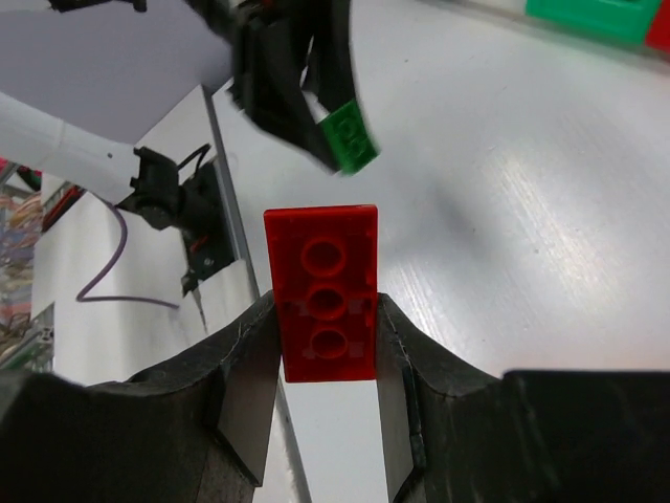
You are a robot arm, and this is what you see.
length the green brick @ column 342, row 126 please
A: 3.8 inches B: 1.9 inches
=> B: 1.9 inches
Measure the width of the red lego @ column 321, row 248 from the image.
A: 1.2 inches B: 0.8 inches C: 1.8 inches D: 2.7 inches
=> A: 1.2 inches
